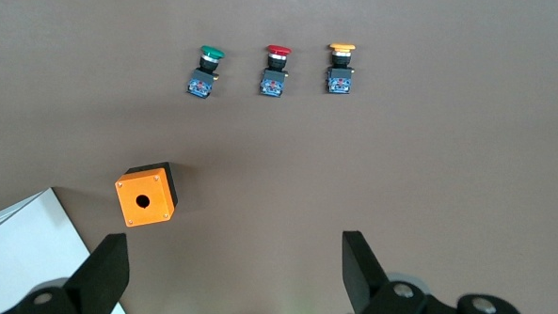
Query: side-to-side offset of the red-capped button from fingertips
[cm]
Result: 4.6 cm right
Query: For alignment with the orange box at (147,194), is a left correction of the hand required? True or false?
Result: true
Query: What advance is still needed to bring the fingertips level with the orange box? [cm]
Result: 39.7 cm
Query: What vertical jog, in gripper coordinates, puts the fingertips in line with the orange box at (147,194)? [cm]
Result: 12.6 cm down
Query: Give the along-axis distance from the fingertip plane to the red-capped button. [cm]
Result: 42.0 cm
